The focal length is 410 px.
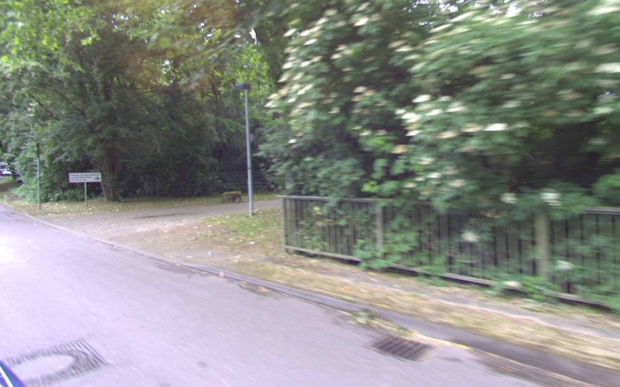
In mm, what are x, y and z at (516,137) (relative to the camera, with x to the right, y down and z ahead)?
(1996, -523, 3843)

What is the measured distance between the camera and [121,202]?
19.7 m

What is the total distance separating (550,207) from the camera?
154 inches

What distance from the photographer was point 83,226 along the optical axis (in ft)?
40.4

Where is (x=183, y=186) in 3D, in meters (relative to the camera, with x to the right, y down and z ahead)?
(-6.86, -0.37, 22.86)

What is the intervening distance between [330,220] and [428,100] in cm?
251

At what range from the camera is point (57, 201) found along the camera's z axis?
21940 mm

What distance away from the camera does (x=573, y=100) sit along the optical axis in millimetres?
3417

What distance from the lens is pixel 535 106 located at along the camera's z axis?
12.2ft

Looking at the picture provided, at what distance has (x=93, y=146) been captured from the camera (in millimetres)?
19336

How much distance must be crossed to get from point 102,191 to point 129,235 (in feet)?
45.2

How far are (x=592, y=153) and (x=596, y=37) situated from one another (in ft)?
9.25

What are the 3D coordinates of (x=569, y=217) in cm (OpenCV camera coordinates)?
(273, 25, 420)

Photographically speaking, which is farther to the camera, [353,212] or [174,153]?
[174,153]

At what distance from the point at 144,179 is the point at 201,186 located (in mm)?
3048

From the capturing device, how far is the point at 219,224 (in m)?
11.2

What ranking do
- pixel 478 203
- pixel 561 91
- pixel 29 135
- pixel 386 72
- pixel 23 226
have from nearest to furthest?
pixel 561 91
pixel 478 203
pixel 386 72
pixel 23 226
pixel 29 135

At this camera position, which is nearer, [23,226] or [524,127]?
[524,127]

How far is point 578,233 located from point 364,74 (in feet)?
9.43

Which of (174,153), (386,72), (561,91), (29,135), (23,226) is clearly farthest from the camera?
(29,135)

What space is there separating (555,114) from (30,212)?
19335 mm

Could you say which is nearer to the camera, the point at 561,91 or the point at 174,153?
the point at 561,91

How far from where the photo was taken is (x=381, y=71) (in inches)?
186
